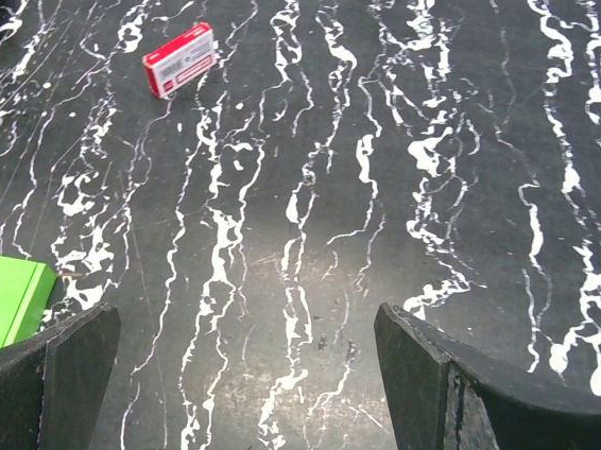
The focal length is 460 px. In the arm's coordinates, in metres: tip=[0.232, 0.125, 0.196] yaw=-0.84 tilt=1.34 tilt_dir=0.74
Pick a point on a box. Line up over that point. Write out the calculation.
Box: pixel (182, 59)
Going straight down, the gripper lands at: (263, 405)
Error right in the image: about -0.072 m
Error up in the image: about 0.298 m
Image right, in the arm's axes = (cos(yaw), sin(yaw)) = (cos(-0.84), sin(-0.84)) = (0.667, -0.745)
Image up, in the arm's axes = (-sin(yaw), cos(yaw)) = (0.745, 0.667)
Move = error right * image right + error up * image up = -0.072 * (0.667, -0.745) + 0.298 * (0.745, 0.667) = (0.174, 0.252) m
New position = tip + move = (0.232, 0.125) + (0.174, 0.252) = (0.406, 0.377) m
Length of the move = sqrt(0.174^2 + 0.252^2) = 0.306 m
Lined up to begin with (within 0.02 m)? 0.306 >= 0.02, so no
